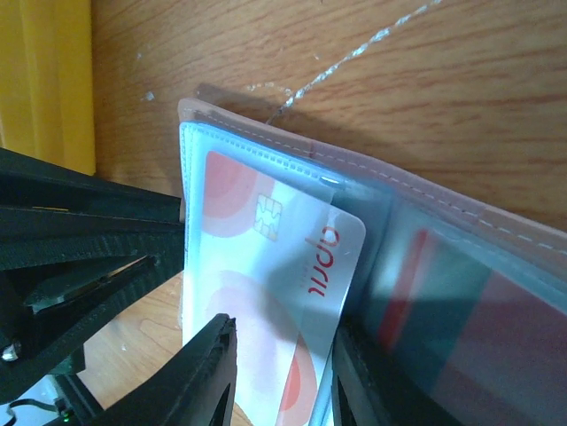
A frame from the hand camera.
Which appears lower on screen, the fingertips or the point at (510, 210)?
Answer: the fingertips
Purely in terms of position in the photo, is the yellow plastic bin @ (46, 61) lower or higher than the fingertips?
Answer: higher
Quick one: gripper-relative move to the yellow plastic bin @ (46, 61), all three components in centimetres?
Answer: left: 10.7 centimetres, up: 6.1 centimetres, forward: 9.4 centimetres
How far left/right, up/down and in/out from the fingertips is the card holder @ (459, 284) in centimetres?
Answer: right: 3.3 centimetres, up: 2.9 centimetres, back: 1.6 centimetres
